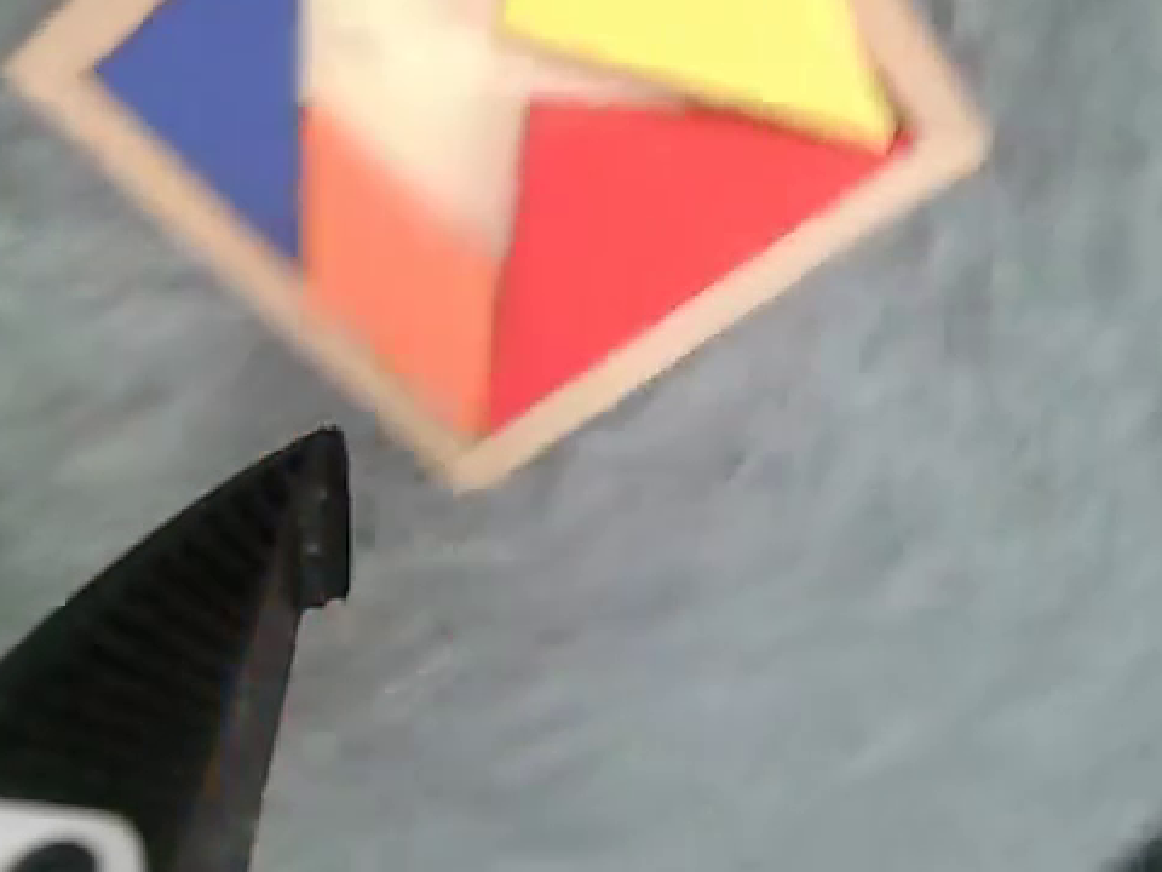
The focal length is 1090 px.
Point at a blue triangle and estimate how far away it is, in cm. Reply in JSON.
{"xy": [206, 76], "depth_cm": 18.5}
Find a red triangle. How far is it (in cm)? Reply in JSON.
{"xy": [642, 204], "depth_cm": 20.1}
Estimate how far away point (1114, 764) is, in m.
0.325
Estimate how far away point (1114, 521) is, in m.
0.270
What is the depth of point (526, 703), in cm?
28.3
